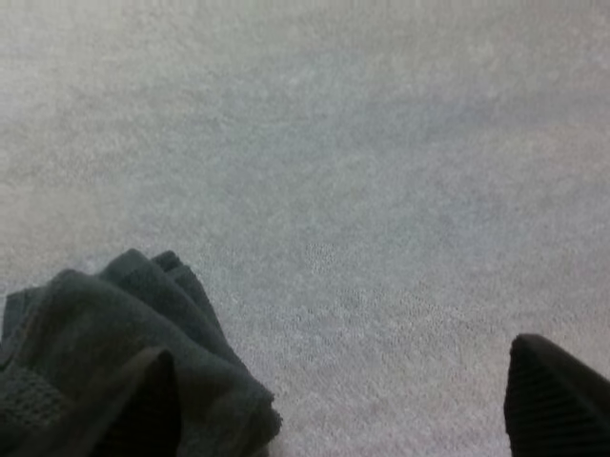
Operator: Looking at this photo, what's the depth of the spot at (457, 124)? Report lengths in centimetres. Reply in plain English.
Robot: The estimated depth of the spot at (457, 124) from the camera is 50.6 centimetres.
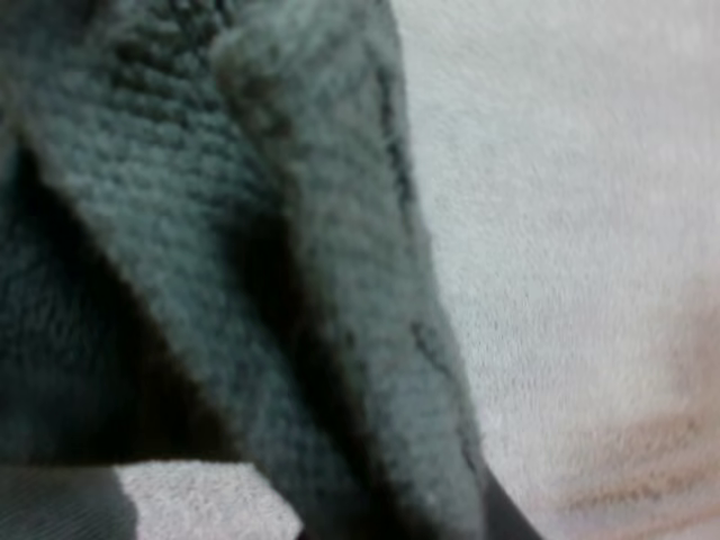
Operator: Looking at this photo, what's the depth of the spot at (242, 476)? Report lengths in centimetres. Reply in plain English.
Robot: The estimated depth of the spot at (242, 476) from the camera is 29.8 centimetres.
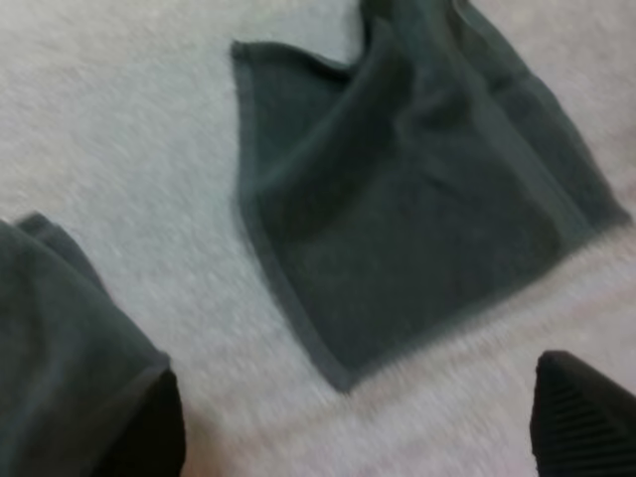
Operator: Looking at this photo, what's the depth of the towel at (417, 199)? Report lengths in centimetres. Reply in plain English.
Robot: The estimated depth of the towel at (417, 199) from the camera is 44.9 centimetres.
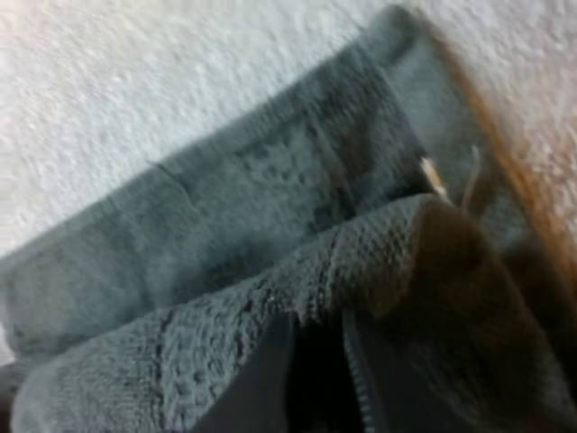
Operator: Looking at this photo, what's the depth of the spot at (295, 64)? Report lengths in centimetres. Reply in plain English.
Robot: The estimated depth of the spot at (295, 64) from the camera is 16.5 centimetres.
